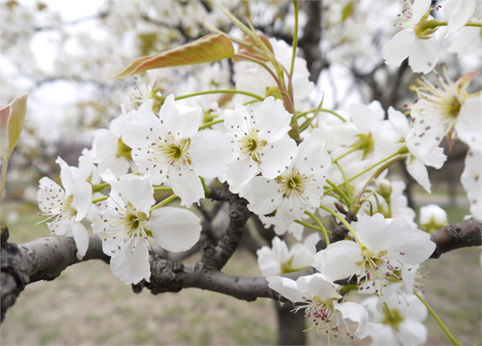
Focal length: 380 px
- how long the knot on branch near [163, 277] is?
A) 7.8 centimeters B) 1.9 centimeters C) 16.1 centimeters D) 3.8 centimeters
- B)
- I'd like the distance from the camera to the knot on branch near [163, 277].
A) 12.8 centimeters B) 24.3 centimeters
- A)
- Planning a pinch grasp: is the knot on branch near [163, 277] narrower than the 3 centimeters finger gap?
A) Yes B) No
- A)
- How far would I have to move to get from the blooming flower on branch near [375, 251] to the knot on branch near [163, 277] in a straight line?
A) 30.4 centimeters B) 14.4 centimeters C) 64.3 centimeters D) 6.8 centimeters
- D)
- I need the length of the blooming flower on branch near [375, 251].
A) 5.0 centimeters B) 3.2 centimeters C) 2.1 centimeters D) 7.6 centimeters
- B)
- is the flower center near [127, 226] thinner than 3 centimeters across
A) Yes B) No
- A)
